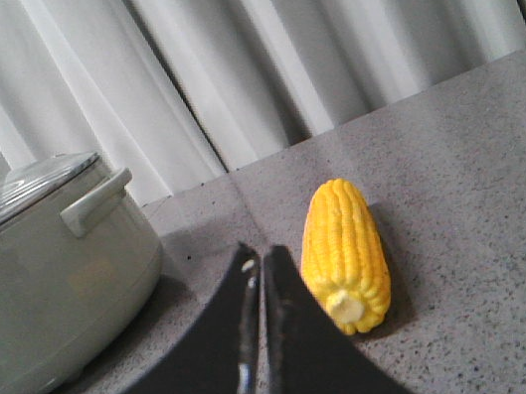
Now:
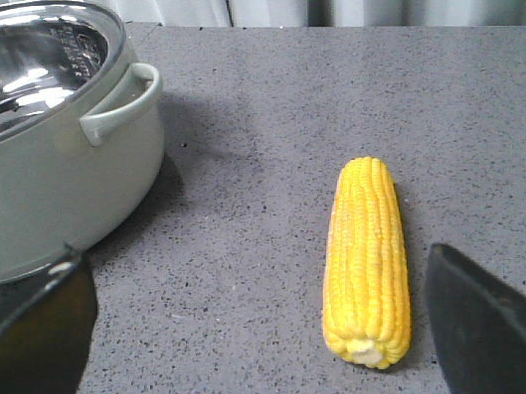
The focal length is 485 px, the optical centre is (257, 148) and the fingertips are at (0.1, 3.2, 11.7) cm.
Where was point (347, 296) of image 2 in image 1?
[311, 260]
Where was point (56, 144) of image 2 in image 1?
[41, 239]
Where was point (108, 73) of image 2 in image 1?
[81, 178]
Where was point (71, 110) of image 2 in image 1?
[49, 208]
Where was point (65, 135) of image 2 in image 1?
[48, 230]
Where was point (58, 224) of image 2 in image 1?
[57, 323]
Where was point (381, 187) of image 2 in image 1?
[340, 189]
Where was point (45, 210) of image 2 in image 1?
[41, 307]
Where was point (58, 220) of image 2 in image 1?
[57, 319]
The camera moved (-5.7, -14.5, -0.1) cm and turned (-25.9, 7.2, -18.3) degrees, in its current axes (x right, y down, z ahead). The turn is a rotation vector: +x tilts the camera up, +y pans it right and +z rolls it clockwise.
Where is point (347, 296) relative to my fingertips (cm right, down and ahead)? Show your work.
In image 1: (311, 260)
Lens distortion: small
Corrected for the turn = (311, 260) rotated by (25.9, -7.2, 18.3) degrees = (247, 42)
Disparity in y = 42 - 296 = -254 px
Pixels from centre = 42 - 148 = -106 px
Depth = (focal length * move down - pixels from centre * move ahead) / disparity = (485 * (-14.5) - (-106) * (-0.1)) / (-254) = (-7032.5 - 10.6) / (-254) = -7043.1 / (-254) = 27.7 cm
Right of the camera = (x - centre x) * depth / focal length = (347 - 257) * 27.7 / 485 = 5.1 cm
Down from the camera = (y - centre y) * depth / focal length = (296 - 148) * 27.7 / 485 = 8.5 cm
Offset = (right, down, depth) - fingertips = (5.1, 8.5, 27.7) - (0.1, 3.2, 11.7) = (5.0, 5.3, 16.0) cm
Would closing now pinch that exact spot? no
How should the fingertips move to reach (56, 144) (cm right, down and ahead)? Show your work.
In image 1: (41, 239)
Lens distortion: small
Corrected for the turn = (41, 239) rotated by (25.9, -7.2, 18.3) degrees = (-34, -77)
Disparity in y = -77 - 144 = -221 px
Pixels from centre = -77 - 148 = -225 px
Depth = (focal length * move down - pixels from centre * move ahead) / disparity = (485 * (-14.5) - (-225) * (-0.1)) / (-221) = (-7032.5 - 22.5) / (-221) = -7055 / (-221) = 31.9 cm
Right of the camera = (x - centre x) * depth / focal length = (56 - 257) * 31.9 / 485 = -13.2 cm
Down from the camera = (y - centre y) * depth / focal length = (144 - 148) * 31.9 / 485 = -0.3 cm
Offset = (right, down, depth) - fingertips = (-13.2, -0.3, 31.9) - (0.1, 3.2, 11.7) = (-13.3, -3.5, 20.2) cm
Would closing now pinch that exact spot? no
